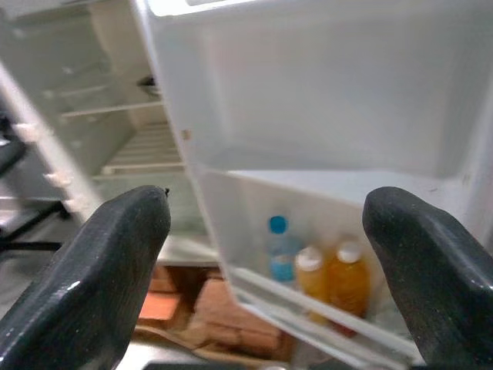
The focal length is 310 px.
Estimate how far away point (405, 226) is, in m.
0.08
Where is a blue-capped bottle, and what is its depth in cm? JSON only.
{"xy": [285, 246], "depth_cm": 52.3}
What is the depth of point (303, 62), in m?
0.36
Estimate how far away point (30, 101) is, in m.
0.66
